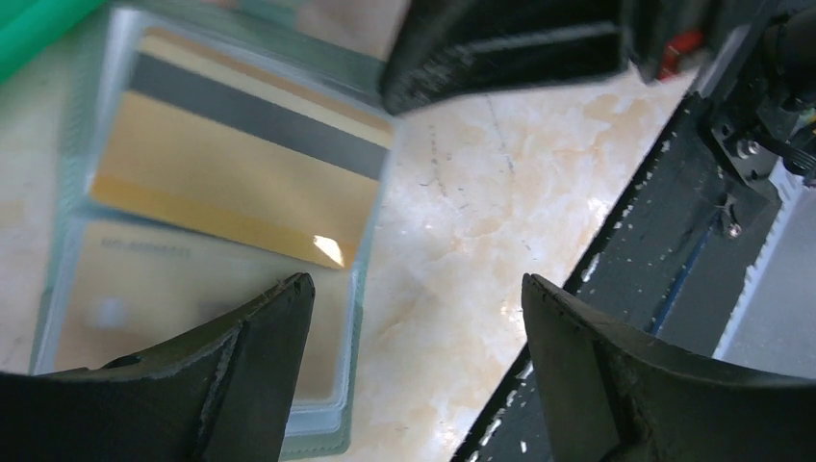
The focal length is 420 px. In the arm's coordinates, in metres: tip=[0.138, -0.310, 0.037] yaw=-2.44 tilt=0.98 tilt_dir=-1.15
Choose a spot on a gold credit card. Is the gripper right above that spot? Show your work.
Gold credit card: pixel (244, 159)
Where the gripper would land: (387, 279)
Gap right in the image: about -0.058 m
Gap up in the image: about 0.043 m
Image right, in the arm's axes = (cos(yaw), sin(yaw)) = (cos(-2.44), sin(-2.44)) = (-0.764, -0.645)
Image up, in the arm's axes = (-sin(yaw), cos(yaw)) = (0.645, -0.764)
Move = gap right * image right + gap up * image up = -0.058 * (-0.764, -0.645) + 0.043 * (0.645, -0.764) = (0.072, 0.005) m
Goal = tip + move = (0.138, -0.310) + (0.072, 0.005) = (0.210, -0.305) m
Length of the move = sqrt(0.072^2 + 0.005^2) = 0.072 m
Lined up (within 0.02 m)? 0.072 >= 0.02, so no
